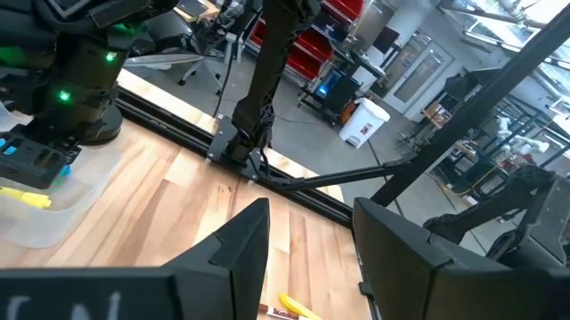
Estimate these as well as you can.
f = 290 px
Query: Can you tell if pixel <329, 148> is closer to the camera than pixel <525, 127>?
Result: yes
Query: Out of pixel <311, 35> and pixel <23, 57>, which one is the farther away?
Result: pixel <311, 35>
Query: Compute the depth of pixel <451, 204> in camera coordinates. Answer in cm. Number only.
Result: 471
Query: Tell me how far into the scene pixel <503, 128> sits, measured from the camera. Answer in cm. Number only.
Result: 506
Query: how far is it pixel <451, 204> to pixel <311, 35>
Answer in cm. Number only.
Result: 349
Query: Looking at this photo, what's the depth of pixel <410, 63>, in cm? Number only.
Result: 524
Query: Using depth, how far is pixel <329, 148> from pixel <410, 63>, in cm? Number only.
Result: 288
